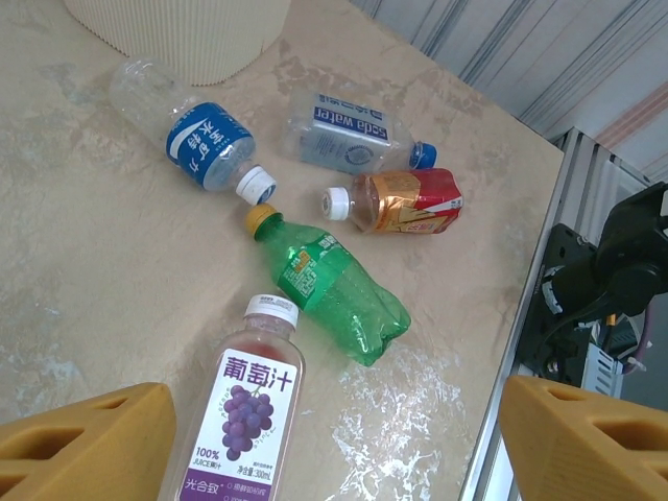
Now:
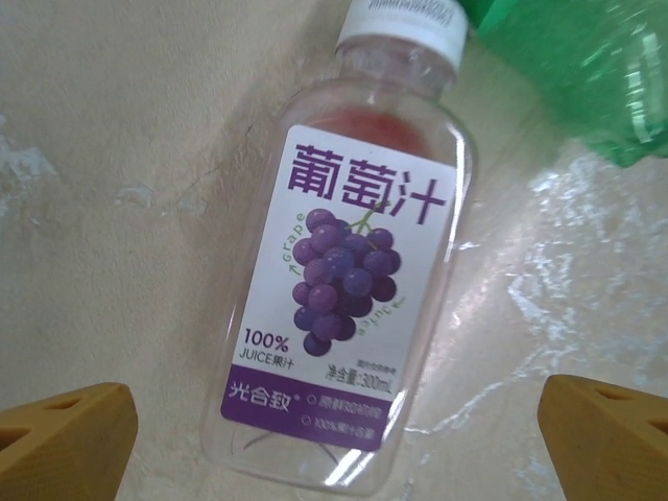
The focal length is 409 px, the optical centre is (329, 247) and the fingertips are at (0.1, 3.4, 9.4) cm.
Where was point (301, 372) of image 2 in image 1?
[224, 470]
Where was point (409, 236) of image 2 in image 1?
[277, 397]
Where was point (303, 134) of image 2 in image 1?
[231, 352]
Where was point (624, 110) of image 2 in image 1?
[357, 341]
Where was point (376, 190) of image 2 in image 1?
[262, 376]
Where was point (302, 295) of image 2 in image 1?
[226, 428]
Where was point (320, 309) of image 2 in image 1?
[235, 435]
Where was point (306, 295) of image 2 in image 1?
[228, 428]
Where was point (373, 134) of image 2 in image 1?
[261, 352]
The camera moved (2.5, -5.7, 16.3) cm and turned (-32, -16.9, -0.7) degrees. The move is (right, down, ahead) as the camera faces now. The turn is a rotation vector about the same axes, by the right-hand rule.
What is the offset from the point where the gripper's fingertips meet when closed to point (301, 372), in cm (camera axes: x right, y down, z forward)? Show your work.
In image 1: (224, 470)
Lens distortion: small
Corrected for the turn = (224, 470) rotated by (32, 16.9, 0.7) degrees = (354, 219)
Shift in y = 219 - 372 = -153 px
Pixels from centre = 219 - 247 = -28 px
Depth = (focal length × move down - pixels from centre × move ahead) / shift = (409 × (-5.7) - (-28) × 16.3) / (-153) = (-2331.3 - (-456.4)) / (-153) = -1874.9 / (-153) = 12.3 cm
Right of the camera = (x - centre x) × depth / focal length = (301 - 329) × 12.3 / 409 = -0.8 cm
Down from the camera = (y - centre y) × depth / focal length = (372 - 247) × 12.3 / 409 = 3.8 cm
Offset = (right, down, depth) - fingertips = (-0.8, 3.8, 12.3) - (0.1, 3.4, 9.4) = (-0.9, 0.4, 2.9) cm
If I closed now, would that point be between the fingertips? no
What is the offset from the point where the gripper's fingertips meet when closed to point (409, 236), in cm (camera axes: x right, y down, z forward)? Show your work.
In image 1: (277, 397)
Lens distortion: small
Corrected for the turn = (277, 397) rotated by (32, 16.9, 0.7) degrees = (401, 160)
Shift in y = 160 - 236 = -76 px
Pixels from centre = 160 - 247 = -87 px
Depth = (focal length × move down - pixels from centre × move ahead) / shift = (409 × (-5.7) - (-87) × 16.3) / (-76) = (-2331.3 - (-1418.1)) / (-76) = -913.2 / (-76) = 12.0 cm
Right of the camera = (x - centre x) × depth / focal length = (409 - 329) × 12.0 / 409 = 2.3 cm
Down from the camera = (y - centre y) × depth / focal length = (236 - 247) × 12.0 / 409 = -0.3 cm
Offset = (right, down, depth) - fingertips = (2.3, -0.3, 12.0) - (0.1, 3.4, 9.4) = (2.2, -3.7, 2.6) cm
If I closed now, would that point be between the fingertips? no
